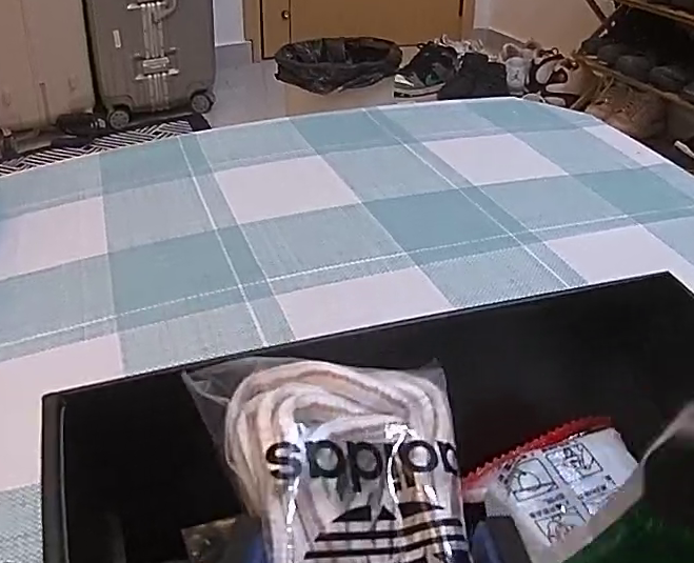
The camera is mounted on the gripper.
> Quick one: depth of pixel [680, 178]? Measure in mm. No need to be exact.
428
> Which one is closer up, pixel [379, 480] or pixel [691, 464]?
pixel [691, 464]
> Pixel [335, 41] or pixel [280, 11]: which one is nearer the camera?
pixel [335, 41]
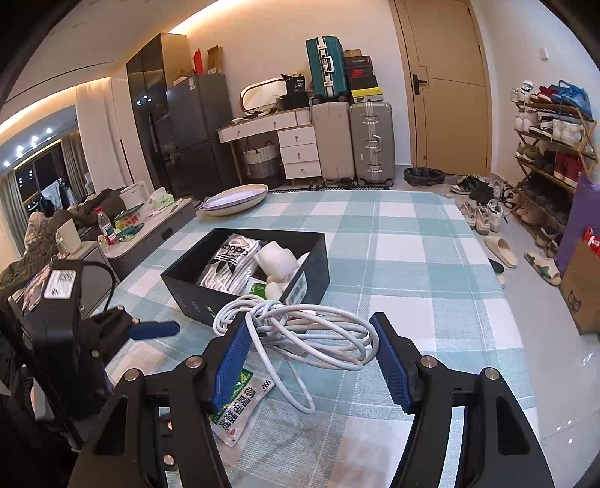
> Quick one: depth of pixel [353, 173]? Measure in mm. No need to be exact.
1892
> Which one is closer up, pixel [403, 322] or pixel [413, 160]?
pixel [403, 322]
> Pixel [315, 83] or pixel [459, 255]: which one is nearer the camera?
pixel [459, 255]
